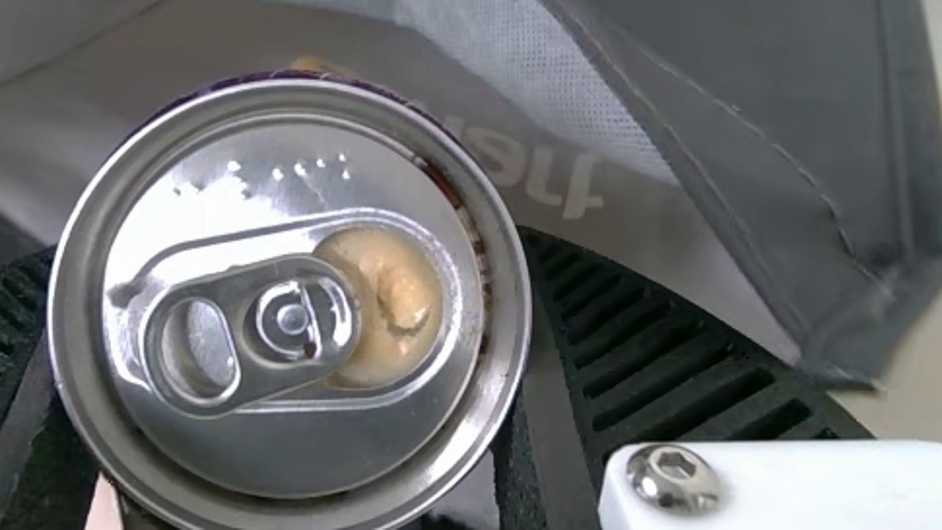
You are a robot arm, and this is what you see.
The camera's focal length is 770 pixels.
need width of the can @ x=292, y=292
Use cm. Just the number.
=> 5.5
